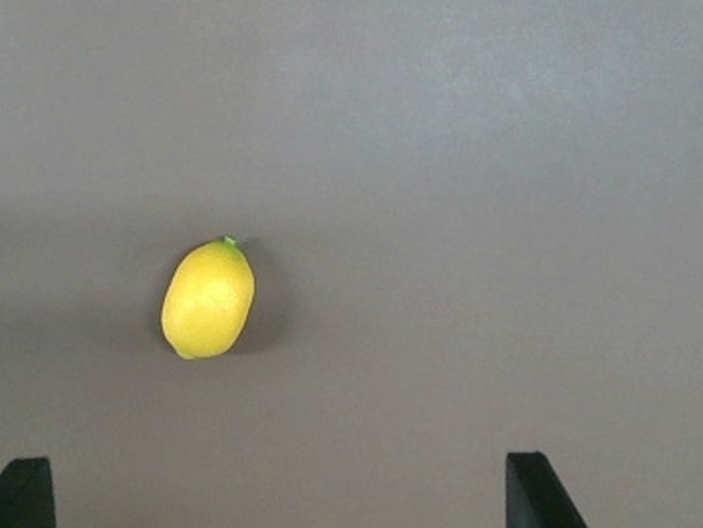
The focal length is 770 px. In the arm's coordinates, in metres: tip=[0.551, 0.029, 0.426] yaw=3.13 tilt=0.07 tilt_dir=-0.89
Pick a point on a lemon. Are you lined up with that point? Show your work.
Lemon: pixel (211, 290)
Where the gripper would land: (336, 226)
Gap right in the image ~ -0.087 m
Gap up in the image ~ -0.038 m
Image right, in the arm's axes = (cos(yaw), sin(yaw)) = (cos(3.13), sin(3.13)) = (-1.000, 0.012)
Image up, in the arm's axes = (-sin(yaw), cos(yaw)) = (-0.012, -1.000)
Move = gap right * image right + gap up * image up = -0.087 * (-1.000, 0.012) + (-0.038) * (-0.012, -1.000) = (0.087, 0.037) m
New position = tip + move = (0.551, 0.029) + (0.087, 0.037) = (0.638, 0.066) m
Distance to move = sqrt(0.087**2 + 0.037**2) = 0.095 m
Lined up (within 0.02 m)? 0.095 >= 0.02, so no
